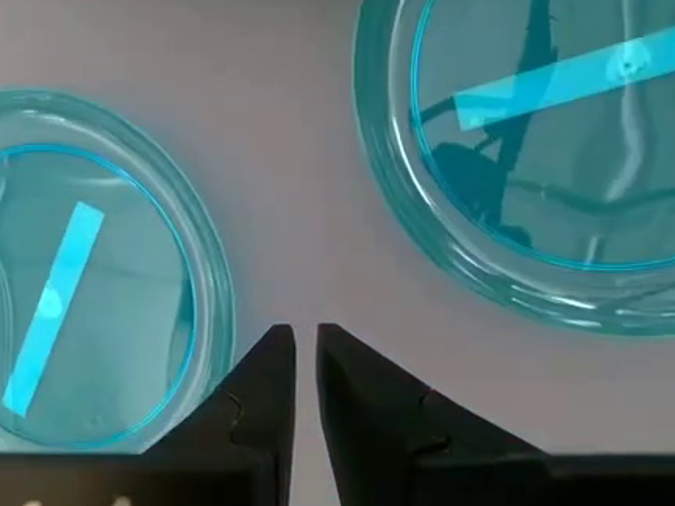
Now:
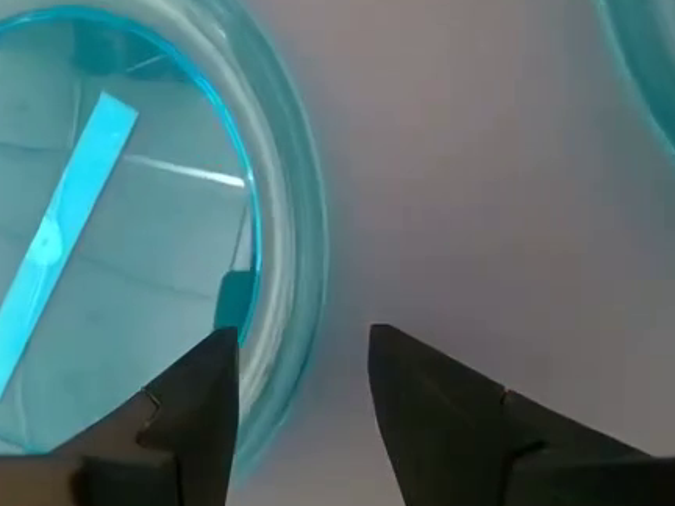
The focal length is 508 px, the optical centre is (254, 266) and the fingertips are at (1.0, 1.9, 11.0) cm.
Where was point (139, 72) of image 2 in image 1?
[101, 185]
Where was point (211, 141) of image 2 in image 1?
[155, 232]
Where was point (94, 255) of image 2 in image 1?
[84, 311]
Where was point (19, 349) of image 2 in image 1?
[36, 379]
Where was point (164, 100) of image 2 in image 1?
[121, 204]
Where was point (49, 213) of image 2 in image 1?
[48, 283]
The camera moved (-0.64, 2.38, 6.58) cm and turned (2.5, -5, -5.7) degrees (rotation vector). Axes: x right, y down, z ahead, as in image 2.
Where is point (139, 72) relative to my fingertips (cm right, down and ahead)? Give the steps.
In image 1: (101, 185)
Lens distortion: small
Corrected for the turn = (101, 185) rotated by (-2.5, 5, 5.7) degrees = (156, 197)
Shift in y = 197 - 72 = 125 px
Pixels from centre = 197 - 266 = -69 px
Depth = (focal length * move down - pixels from centre * move ahead) / shift = (508 * 2.38 - (-69) * 6.58) / 125 = (1209.04 - (-454.02)) / 125 = 1663.06 / 125 = 13.3 cm
Right of the camera = (x - centre x) * depth / focal length = (139 - 254) * 13.3 / 508 = -3.0 cm
Down from the camera = (y - centre y) * depth / focal length = (72 - 266) * 13.3 / 508 = -5.1 cm
Offset = (right, down, depth) - fingertips = (-3.0, -5.1, 13.3) - (1.0, 1.9, 11.0) = (-4.0, -7.0, 2.3) cm
Between the fingers? no
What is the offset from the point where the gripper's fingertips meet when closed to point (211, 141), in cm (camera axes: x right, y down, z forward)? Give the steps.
In image 1: (155, 232)
Lens distortion: small
Corrected for the turn = (155, 232) rotated by (-2.5, 5, 5.7) degrees = (203, 247)
Shift in y = 247 - 141 = 106 px
Pixels from centre = 247 - 266 = -19 px
Depth = (focal length * move down - pixels from centre * move ahead) / shift = (508 * 2.38 - (-19) * 6.58) / 106 = (1209.04 - (-125.02)) / 106 = 1334.06 / 106 = 12.6 cm
Right of the camera = (x - centre x) * depth / focal length = (211 - 254) * 12.6 / 508 = -1.1 cm
Down from the camera = (y - centre y) * depth / focal length = (141 - 266) * 12.6 / 508 = -3.1 cm
Offset = (right, down, depth) - fingertips = (-1.1, -3.1, 12.6) - (1.0, 1.9, 11.0) = (-2.1, -5.0, 1.6) cm
Between the fingers? no
